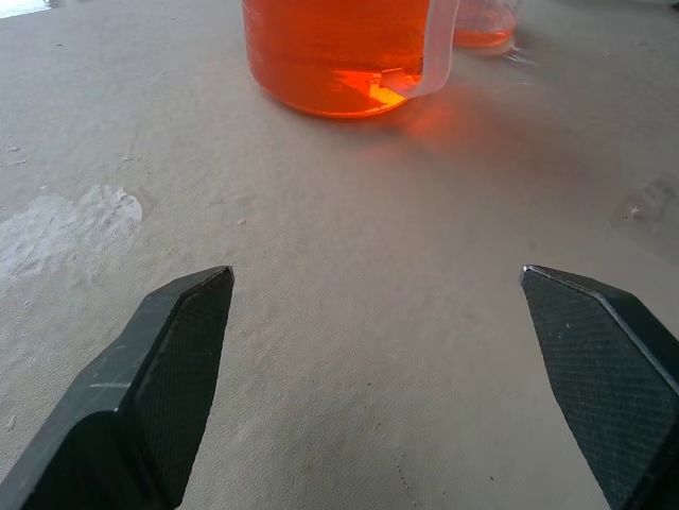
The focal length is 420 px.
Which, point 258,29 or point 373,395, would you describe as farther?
point 258,29

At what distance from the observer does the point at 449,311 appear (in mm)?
141

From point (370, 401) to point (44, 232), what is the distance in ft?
0.41

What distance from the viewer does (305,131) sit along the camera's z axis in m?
0.19

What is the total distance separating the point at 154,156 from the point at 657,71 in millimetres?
296

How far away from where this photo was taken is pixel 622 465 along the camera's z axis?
2.59 inches

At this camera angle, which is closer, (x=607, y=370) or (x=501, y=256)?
(x=607, y=370)

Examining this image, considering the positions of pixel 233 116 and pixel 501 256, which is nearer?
pixel 501 256

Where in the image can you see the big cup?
[340,53]

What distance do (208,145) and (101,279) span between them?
0.07 metres

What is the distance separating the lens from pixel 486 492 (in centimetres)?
10.8

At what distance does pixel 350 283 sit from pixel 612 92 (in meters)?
0.21

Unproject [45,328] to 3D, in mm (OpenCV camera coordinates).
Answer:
(-85, 21, 126)

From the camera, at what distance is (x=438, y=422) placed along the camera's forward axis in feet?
0.39

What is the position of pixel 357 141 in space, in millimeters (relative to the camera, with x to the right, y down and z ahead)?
(11, -53, 190)

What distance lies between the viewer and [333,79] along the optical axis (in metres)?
0.18

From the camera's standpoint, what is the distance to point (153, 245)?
0.15 meters

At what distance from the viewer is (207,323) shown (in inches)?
3.31
